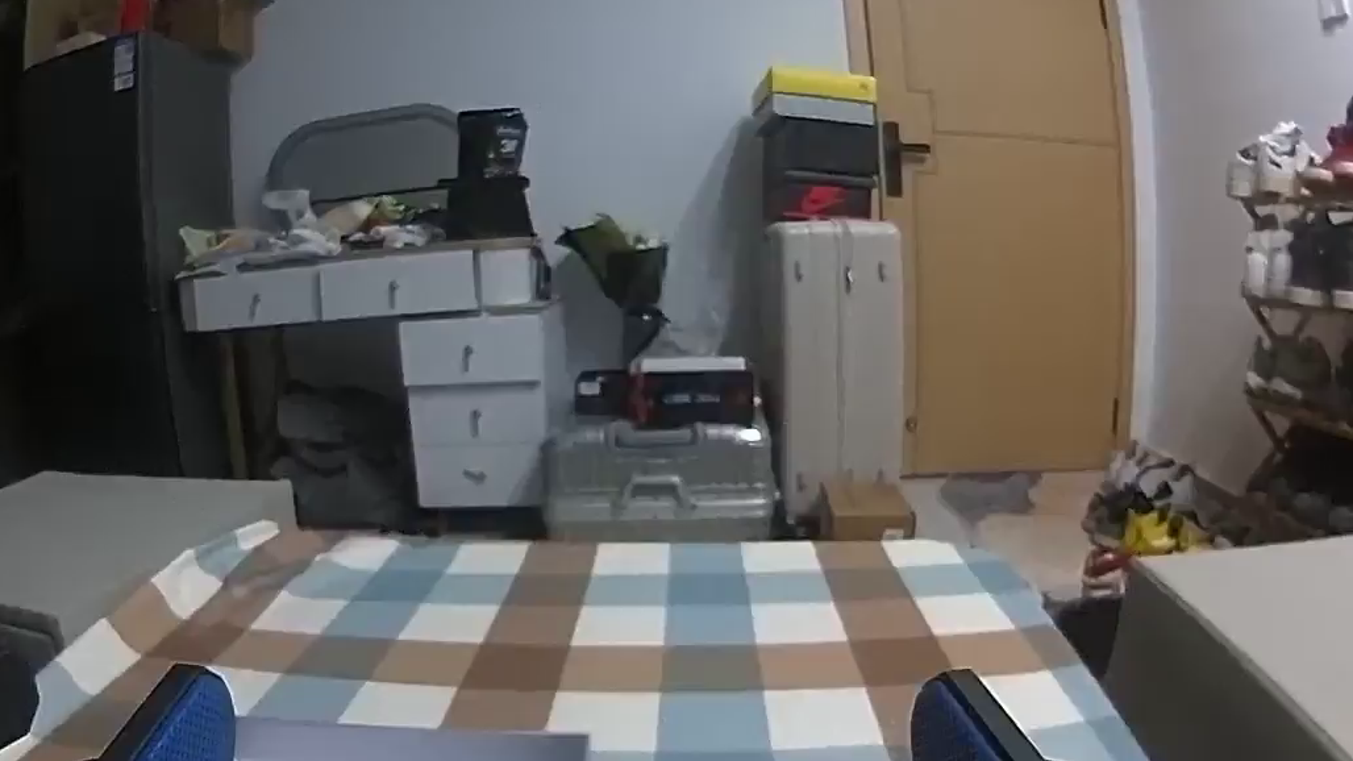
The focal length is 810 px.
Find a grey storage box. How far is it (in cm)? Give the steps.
Position in the image: (619, 482)
Edge pixels: (546, 481), (773, 481)
Size in the image = 773 - 546 = 227 px
Actual size: about 46.3 cm
Depth = focal length * actual size / size in the image = 810 * 46.3 / 227 = 165.2 cm
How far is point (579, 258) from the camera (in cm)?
219.3
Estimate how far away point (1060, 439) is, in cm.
219.2
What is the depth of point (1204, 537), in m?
1.396
